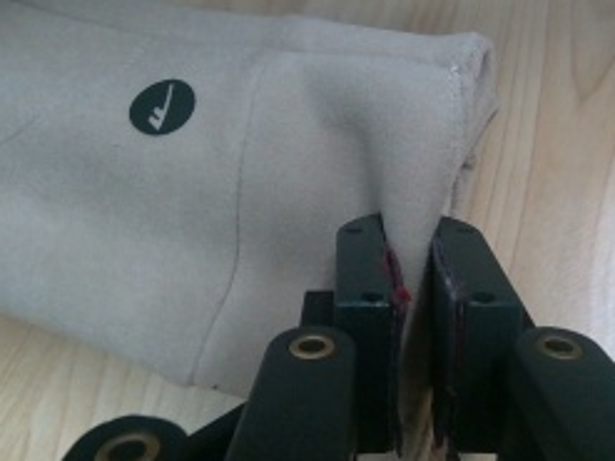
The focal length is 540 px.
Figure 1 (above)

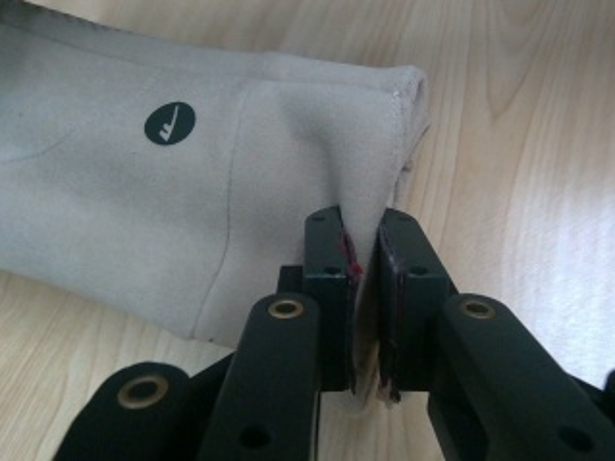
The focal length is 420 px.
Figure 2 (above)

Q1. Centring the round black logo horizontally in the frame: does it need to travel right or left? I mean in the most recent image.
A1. Right.

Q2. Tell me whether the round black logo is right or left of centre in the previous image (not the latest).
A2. Left.

